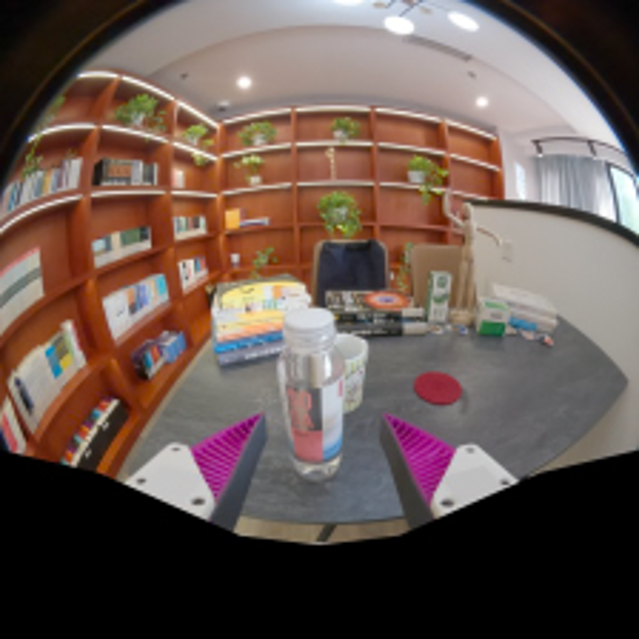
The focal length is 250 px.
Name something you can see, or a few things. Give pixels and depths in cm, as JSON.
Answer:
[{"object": "chair", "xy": [352, 269], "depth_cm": 116.0}, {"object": "small red disc", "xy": [437, 386], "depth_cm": 38.4}, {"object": "grey table", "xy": [500, 400], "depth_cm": 32.3}]

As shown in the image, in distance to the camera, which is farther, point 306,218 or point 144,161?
point 306,218

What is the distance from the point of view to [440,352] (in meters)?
0.49

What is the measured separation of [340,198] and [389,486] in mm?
2302

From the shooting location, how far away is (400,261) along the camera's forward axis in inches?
101.81

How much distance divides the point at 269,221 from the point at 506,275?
2272mm

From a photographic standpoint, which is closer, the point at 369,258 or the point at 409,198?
the point at 369,258

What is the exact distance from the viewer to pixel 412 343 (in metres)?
0.53

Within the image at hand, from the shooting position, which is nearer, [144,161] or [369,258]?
[369,258]

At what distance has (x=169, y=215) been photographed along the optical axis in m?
1.48

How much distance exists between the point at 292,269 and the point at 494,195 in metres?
2.58

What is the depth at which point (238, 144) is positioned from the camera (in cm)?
212.9

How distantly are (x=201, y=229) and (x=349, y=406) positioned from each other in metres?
2.50

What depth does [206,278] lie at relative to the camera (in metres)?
2.36

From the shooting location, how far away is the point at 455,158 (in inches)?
75.76

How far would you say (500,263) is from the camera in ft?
3.38

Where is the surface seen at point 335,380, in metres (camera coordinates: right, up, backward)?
(0.011, -0.048, -0.188)

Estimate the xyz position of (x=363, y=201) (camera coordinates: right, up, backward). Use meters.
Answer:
(0.439, 1.204, -2.345)
